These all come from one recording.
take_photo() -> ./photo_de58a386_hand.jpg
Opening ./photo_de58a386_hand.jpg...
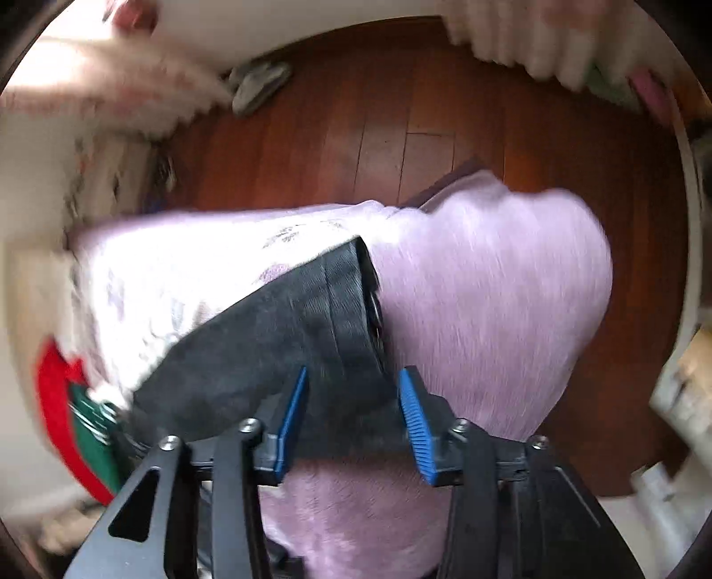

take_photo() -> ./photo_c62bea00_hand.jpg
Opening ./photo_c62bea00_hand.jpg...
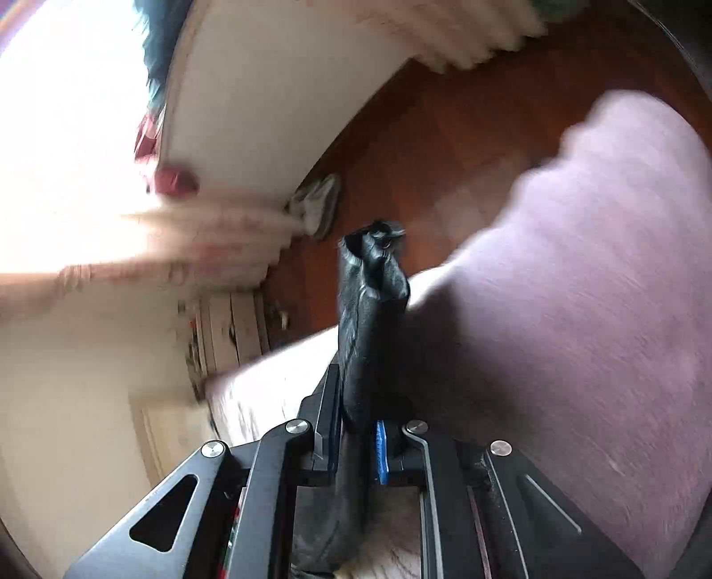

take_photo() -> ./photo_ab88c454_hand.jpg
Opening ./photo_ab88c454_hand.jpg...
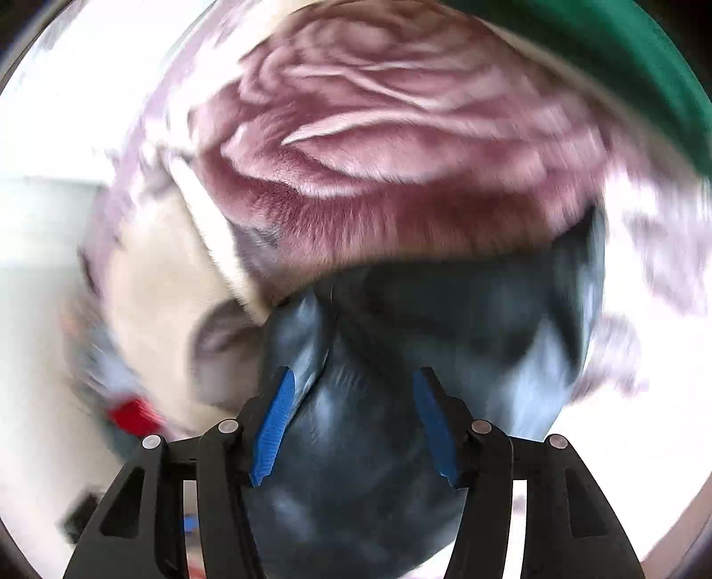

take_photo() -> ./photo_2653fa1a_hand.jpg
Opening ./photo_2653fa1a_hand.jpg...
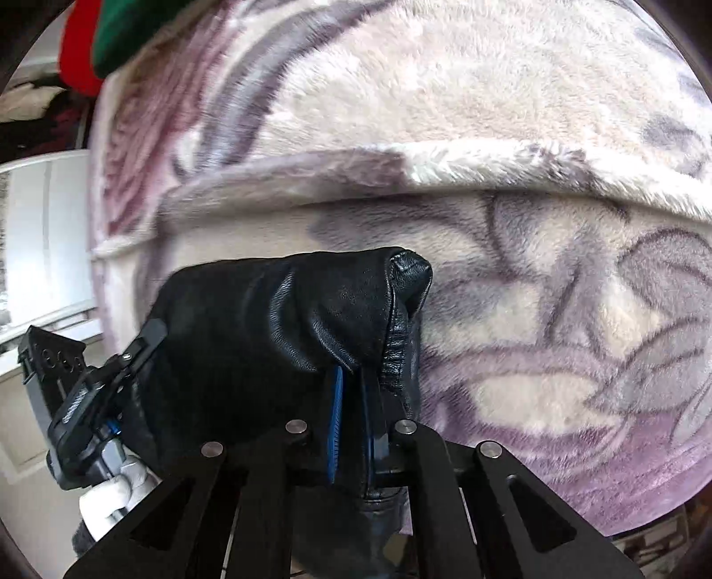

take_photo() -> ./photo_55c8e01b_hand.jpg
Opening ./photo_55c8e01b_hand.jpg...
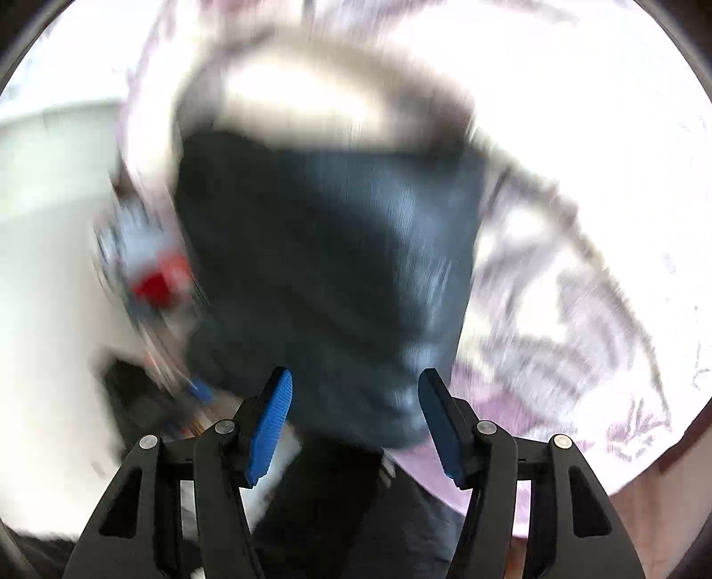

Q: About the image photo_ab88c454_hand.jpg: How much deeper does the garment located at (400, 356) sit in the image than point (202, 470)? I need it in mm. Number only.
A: 98
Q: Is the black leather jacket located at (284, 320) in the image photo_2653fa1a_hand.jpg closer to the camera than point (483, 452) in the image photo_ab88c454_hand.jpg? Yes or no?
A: No
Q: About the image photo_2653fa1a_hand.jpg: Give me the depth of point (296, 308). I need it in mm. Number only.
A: 122
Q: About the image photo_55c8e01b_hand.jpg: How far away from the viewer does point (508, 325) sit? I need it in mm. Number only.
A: 170
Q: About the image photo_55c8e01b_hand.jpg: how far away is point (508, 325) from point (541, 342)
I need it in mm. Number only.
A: 28
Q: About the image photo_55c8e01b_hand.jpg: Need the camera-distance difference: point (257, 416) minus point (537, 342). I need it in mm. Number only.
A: -79
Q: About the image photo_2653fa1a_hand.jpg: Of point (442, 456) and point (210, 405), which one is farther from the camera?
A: point (210, 405)
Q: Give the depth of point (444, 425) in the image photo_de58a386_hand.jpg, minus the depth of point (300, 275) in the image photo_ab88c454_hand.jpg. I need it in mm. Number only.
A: -129
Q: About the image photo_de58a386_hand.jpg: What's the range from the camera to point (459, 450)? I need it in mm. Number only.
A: 64
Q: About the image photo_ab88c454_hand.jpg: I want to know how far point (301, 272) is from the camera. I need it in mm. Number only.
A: 202
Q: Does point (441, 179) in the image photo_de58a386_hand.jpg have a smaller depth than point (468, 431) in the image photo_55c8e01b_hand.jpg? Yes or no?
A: No
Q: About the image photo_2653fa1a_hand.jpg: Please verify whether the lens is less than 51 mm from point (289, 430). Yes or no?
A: No
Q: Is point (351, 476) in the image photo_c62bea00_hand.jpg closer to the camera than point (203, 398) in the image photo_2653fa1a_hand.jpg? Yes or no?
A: Yes
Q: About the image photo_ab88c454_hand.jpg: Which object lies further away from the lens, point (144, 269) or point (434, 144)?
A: point (144, 269)
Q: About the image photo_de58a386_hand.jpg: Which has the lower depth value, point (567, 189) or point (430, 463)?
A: point (430, 463)
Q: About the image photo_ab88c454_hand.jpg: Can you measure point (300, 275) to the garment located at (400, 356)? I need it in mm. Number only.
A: 100
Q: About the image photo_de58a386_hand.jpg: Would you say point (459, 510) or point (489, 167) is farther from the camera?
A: point (489, 167)
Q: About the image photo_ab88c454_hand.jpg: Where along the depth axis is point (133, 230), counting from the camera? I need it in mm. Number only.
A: 360
